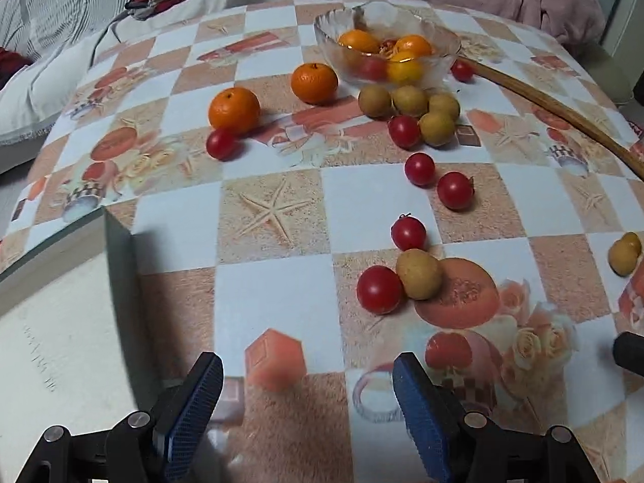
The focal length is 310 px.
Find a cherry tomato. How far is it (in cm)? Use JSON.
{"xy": [379, 289], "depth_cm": 14.3}
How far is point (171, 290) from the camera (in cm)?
17.1
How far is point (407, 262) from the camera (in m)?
0.146
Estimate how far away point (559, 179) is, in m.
0.186
